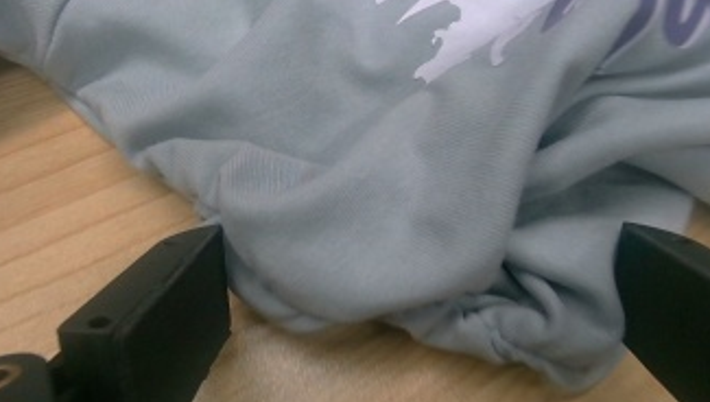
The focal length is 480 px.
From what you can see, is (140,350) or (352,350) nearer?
(140,350)

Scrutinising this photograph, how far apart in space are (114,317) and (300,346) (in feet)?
0.17

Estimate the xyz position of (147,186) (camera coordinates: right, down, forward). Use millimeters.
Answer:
(-53, -4, 123)

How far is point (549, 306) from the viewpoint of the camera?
86 millimetres

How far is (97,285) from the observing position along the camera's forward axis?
110 mm

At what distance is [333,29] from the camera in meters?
0.11

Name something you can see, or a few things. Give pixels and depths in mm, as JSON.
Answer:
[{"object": "shirt", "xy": [365, 156], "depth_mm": 90}]

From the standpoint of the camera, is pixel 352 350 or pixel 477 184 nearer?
pixel 477 184

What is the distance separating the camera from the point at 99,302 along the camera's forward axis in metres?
0.07

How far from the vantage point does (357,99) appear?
0.10 m

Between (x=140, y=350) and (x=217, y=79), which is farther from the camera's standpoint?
(x=217, y=79)

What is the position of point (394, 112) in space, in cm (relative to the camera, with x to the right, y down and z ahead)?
(0.8, -1.8, 9.5)

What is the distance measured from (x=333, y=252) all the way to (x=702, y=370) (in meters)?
0.06

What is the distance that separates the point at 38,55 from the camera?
0.380ft

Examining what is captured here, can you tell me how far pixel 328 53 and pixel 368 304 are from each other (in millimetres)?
55

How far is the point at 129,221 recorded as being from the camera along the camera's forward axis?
118 millimetres

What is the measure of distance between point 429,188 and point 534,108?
2.4 cm

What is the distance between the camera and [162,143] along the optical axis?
0.10 metres
